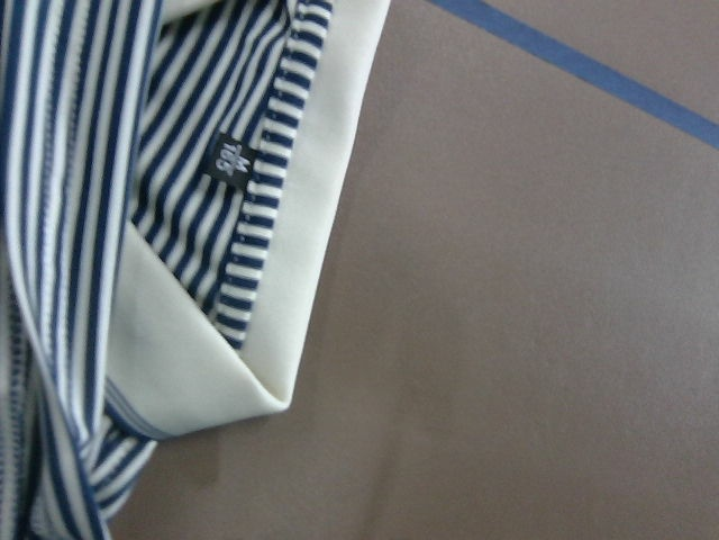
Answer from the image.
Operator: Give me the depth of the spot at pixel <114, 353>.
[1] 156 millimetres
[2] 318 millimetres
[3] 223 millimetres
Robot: [1] 156 millimetres
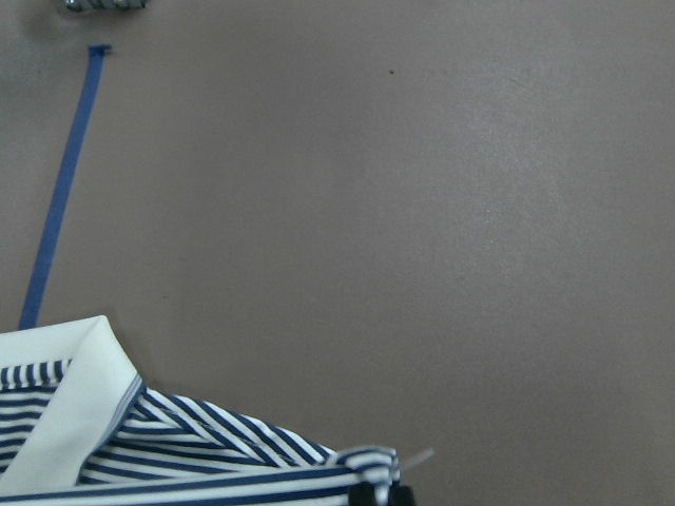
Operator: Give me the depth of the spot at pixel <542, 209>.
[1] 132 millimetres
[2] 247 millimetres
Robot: [2] 247 millimetres
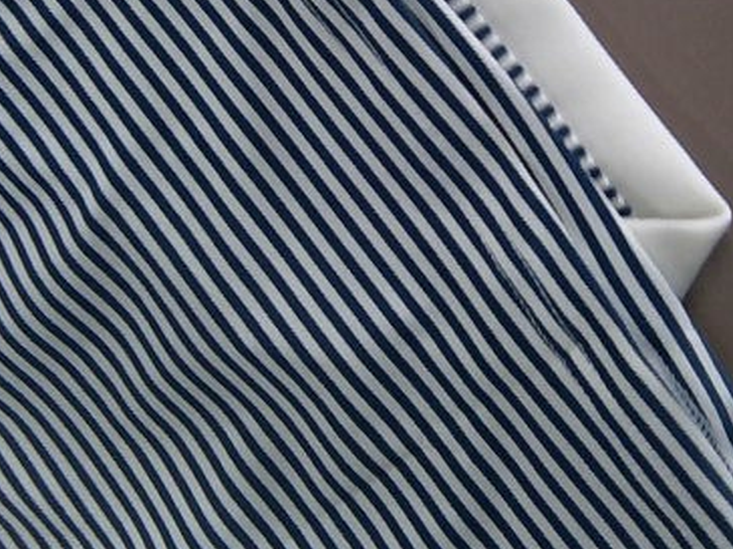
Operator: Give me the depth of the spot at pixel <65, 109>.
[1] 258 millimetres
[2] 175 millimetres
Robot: [1] 258 millimetres
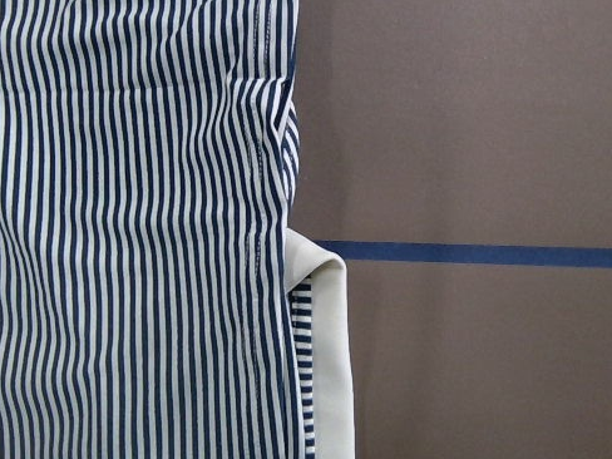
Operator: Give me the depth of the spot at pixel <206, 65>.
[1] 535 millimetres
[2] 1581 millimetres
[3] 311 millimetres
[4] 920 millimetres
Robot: [3] 311 millimetres
